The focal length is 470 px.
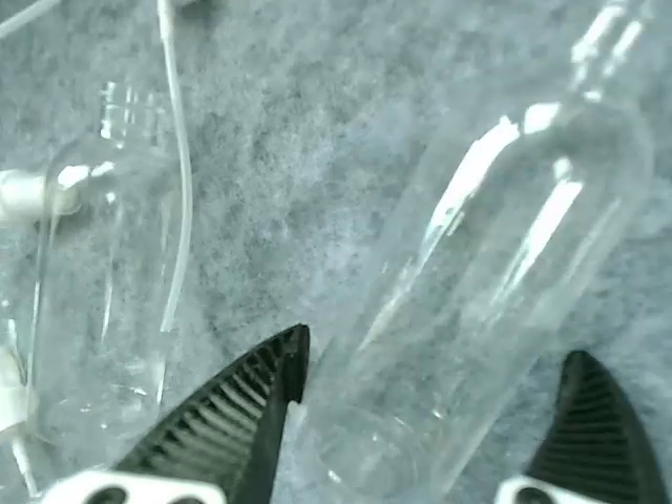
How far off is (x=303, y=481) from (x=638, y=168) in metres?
0.129

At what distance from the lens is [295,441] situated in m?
0.151

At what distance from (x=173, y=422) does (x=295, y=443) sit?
7.0cm

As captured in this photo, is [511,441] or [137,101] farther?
[137,101]

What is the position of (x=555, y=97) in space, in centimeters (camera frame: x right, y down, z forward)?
(4.7, -3.6, 10.9)

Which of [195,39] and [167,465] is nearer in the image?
[167,465]

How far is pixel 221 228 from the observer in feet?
0.526

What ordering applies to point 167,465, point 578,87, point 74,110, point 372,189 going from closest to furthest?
point 167,465
point 578,87
point 372,189
point 74,110

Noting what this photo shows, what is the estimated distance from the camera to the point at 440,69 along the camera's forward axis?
120mm

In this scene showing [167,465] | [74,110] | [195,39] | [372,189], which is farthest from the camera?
[74,110]

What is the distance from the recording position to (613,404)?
3.64 inches

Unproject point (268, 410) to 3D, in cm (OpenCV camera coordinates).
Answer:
(-1.6, 3.2, 9.8)

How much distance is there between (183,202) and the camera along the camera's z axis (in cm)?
16.8

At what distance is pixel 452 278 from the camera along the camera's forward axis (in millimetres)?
124

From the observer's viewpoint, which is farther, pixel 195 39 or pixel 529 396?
pixel 195 39

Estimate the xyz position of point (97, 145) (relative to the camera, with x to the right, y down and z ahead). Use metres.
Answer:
(-0.099, -0.042, 0.188)

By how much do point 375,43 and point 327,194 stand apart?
0.043m

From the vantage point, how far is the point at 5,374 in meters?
0.213

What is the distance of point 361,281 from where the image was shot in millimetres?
136

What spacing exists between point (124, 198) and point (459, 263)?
0.132 m

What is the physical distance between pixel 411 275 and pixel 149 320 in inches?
4.25

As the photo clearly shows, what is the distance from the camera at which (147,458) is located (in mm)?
82

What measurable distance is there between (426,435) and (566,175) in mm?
76
